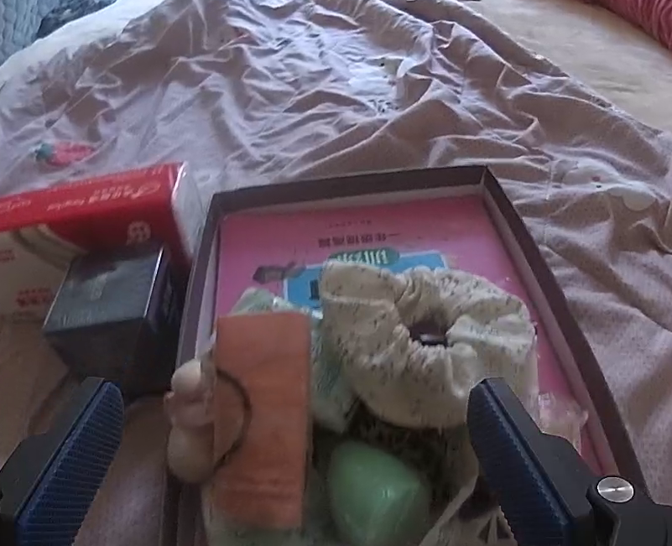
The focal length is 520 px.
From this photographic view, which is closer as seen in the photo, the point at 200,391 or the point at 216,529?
the point at 216,529

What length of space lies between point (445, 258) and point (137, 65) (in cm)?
56.7

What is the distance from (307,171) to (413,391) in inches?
10.67

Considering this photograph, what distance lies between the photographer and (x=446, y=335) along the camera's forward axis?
24.0cm

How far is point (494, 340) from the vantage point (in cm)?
22.0

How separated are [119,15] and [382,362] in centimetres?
124.7

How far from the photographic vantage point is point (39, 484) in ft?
0.244

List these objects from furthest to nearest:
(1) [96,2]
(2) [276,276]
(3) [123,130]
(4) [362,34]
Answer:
(1) [96,2]
(4) [362,34]
(3) [123,130]
(2) [276,276]

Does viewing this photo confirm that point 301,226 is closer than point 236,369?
No

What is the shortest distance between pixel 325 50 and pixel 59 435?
2.315 ft

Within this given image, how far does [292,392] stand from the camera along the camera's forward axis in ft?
0.702

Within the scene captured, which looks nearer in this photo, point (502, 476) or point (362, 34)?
point (502, 476)

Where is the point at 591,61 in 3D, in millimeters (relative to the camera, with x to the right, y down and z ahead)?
(380, -301, 646)

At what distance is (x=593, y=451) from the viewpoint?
0.246 m

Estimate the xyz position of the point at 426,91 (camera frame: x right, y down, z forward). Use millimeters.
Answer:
(103, -199, 545)

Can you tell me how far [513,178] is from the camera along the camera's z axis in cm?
44.4

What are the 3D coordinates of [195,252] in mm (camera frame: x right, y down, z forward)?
(-97, -14, 349)

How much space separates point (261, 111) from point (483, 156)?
0.269 meters

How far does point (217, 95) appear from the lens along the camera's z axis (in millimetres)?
612

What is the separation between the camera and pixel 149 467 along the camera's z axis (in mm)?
272

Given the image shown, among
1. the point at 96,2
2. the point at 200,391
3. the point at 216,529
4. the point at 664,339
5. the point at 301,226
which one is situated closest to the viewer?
the point at 216,529

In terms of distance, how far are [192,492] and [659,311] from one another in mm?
312

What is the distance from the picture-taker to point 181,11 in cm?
72.1
